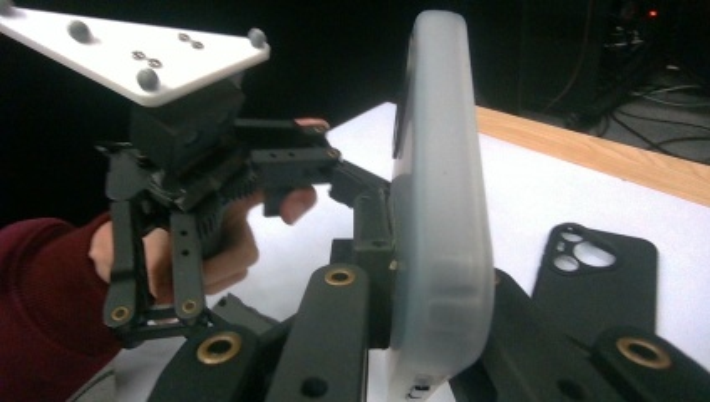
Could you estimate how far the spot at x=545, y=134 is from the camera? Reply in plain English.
Maybe 50.0 centimeters.

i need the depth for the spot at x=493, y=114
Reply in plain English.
57.6 centimeters.

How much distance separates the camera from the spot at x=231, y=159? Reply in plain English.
Estimated at 18.3 centimeters.

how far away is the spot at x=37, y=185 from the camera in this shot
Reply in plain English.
About 73.2 centimeters.

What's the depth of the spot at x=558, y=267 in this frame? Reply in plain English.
I'd estimate 29.3 centimeters.

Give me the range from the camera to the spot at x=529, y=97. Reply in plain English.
That's 146.9 centimeters.

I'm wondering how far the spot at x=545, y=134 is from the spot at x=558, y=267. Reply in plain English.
My estimate is 27.1 centimeters.

